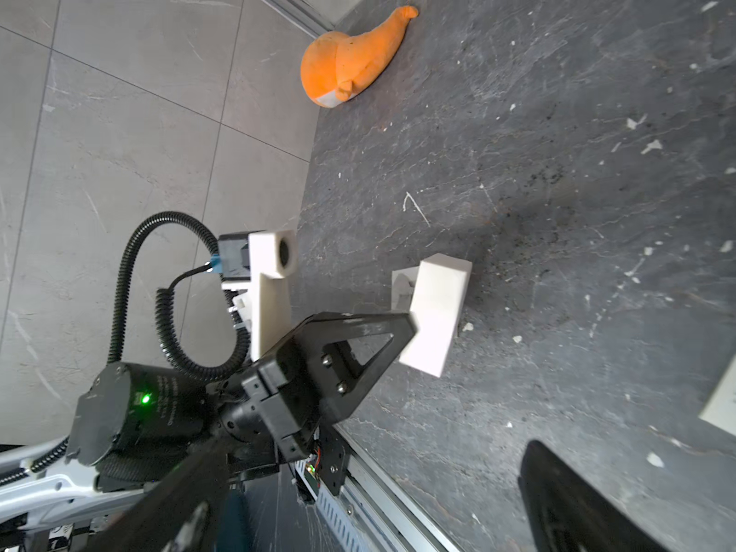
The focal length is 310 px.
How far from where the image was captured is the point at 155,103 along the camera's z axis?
0.601 meters

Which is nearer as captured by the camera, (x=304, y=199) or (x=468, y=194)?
(x=468, y=194)

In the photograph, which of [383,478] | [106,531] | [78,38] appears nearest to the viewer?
[106,531]

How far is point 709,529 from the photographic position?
17.6 cm

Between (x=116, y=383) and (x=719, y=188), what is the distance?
406 millimetres

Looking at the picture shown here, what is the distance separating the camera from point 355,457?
1.446ft

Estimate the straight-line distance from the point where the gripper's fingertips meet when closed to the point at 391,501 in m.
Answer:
0.349

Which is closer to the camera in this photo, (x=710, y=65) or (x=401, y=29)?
(x=710, y=65)

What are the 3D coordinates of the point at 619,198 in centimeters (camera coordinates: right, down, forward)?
(19.6, -5.6, 23.2)

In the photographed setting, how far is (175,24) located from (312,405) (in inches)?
28.95

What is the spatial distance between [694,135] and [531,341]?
6.97 inches

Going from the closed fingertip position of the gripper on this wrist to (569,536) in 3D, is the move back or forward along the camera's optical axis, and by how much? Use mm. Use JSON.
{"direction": "back", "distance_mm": 26}

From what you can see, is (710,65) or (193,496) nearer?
(193,496)

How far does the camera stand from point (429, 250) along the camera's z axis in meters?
0.382

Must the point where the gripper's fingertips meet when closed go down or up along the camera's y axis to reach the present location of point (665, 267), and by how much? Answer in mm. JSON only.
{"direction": "up", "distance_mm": 57}

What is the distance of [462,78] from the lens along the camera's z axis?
37.6 centimetres

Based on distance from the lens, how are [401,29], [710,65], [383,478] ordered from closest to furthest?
[710,65] → [383,478] → [401,29]

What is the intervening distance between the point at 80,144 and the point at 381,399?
649 mm

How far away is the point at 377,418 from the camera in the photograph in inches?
16.48

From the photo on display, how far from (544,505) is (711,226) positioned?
0.739ft

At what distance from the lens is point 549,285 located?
10.42 inches

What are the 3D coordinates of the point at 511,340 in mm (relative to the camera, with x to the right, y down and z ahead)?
(136, 56, 285)

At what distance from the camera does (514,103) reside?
0.315m

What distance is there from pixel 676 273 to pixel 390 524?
1.245ft

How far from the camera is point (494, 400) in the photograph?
0.291 metres

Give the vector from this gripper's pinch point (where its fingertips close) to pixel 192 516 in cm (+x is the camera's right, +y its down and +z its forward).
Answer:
(-4.8, 0.6, -1.5)

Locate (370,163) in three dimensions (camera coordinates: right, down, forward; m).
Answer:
(0.006, -0.173, 0.511)
